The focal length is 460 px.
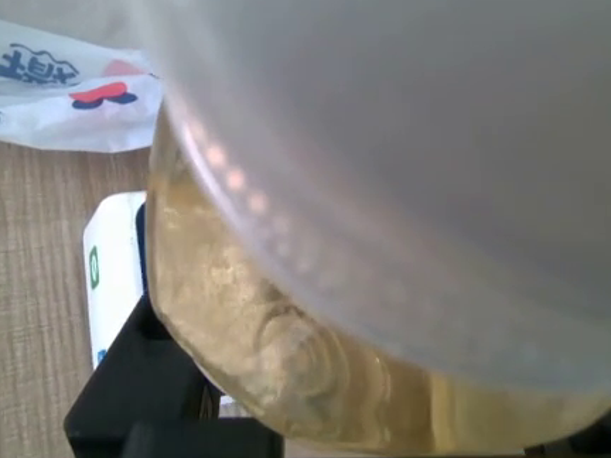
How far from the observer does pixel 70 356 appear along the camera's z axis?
209 mm

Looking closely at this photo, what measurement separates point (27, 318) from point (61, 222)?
48 mm

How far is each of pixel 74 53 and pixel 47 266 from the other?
122 mm

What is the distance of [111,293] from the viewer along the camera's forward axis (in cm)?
18.5

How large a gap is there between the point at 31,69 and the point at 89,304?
12.9 cm

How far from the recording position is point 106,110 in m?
0.20

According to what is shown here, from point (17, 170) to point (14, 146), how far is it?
13 mm

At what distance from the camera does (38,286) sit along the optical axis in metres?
0.21

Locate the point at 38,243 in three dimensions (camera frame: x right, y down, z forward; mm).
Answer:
(-125, 7, 219)

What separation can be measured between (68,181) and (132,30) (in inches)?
4.29

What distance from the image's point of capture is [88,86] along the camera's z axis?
21.4cm

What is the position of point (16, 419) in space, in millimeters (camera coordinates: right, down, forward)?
(-119, 78, 192)

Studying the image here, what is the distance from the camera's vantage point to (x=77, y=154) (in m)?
0.24

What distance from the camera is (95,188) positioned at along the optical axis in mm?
241

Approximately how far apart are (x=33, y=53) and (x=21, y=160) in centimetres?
6.2

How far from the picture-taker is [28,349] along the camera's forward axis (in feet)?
0.67

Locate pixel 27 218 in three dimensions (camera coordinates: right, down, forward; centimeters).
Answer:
(-13.2, -0.5, 22.1)

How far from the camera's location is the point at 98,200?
0.785ft
